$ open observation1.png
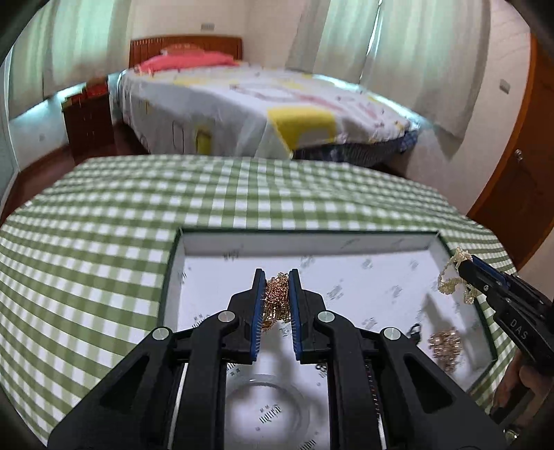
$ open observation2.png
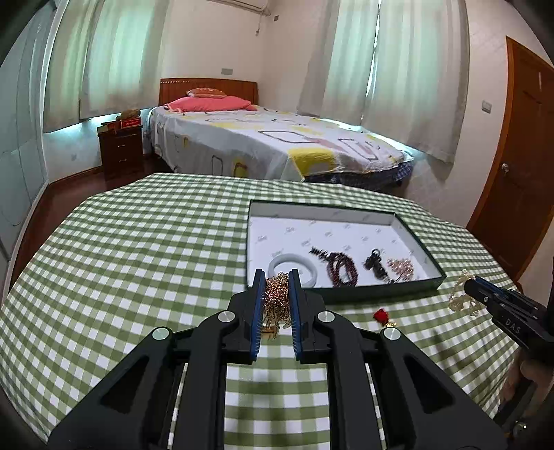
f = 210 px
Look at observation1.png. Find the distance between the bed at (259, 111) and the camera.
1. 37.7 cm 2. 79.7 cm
1
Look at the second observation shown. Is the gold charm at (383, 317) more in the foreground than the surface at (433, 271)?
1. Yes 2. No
1
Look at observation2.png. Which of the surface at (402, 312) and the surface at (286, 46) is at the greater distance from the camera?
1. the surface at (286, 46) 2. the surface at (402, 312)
1
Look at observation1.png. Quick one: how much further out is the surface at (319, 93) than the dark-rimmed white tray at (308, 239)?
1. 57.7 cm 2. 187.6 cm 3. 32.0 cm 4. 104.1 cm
1
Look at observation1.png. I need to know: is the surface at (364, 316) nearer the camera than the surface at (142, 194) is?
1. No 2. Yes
2
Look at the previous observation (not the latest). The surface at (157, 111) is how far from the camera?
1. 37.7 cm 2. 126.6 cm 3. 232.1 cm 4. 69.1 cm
4
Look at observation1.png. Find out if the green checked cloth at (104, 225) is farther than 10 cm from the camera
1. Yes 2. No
1
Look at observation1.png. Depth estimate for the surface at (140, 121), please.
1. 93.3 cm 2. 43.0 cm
1
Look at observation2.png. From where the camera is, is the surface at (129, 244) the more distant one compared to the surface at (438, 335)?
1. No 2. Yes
2
